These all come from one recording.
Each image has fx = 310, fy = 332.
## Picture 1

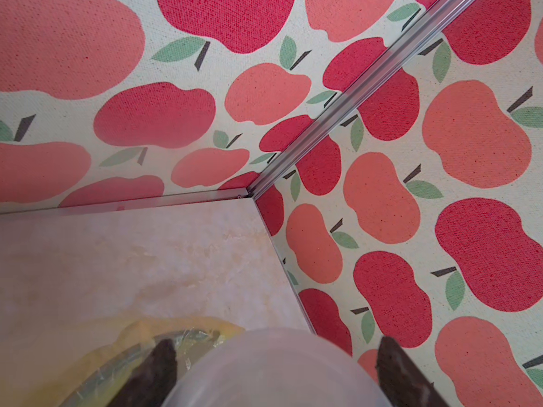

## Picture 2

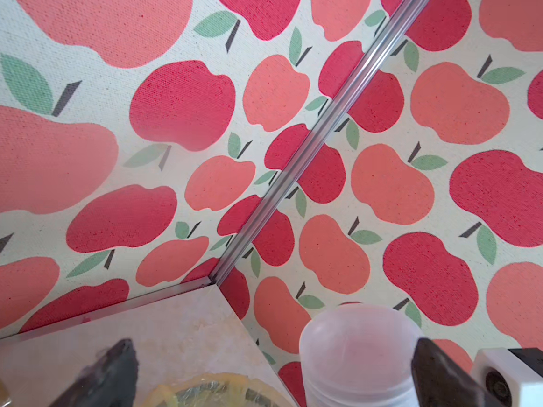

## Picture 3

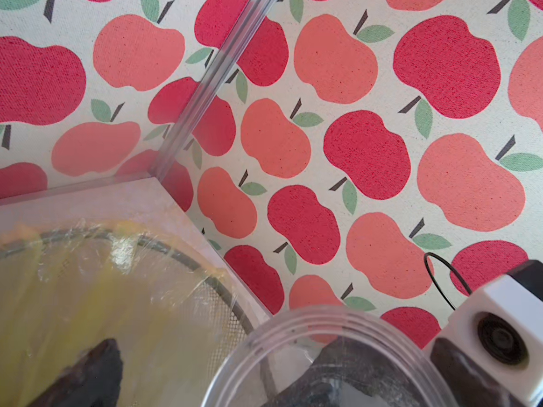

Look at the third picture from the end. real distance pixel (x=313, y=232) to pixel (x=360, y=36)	0.426 metres
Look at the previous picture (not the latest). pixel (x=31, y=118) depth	0.322 metres
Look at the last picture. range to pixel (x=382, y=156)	0.623 metres
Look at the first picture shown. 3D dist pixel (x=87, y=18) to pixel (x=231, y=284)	0.483 metres
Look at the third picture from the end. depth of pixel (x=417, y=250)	0.621 metres
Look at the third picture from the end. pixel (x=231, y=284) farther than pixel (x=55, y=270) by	0.188 metres
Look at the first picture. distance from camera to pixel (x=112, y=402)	0.073 metres
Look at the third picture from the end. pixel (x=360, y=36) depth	0.527 metres
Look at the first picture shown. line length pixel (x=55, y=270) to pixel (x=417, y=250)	0.615 metres
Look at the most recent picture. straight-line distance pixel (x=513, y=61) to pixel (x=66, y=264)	0.674 metres
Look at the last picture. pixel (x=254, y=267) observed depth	0.801 metres
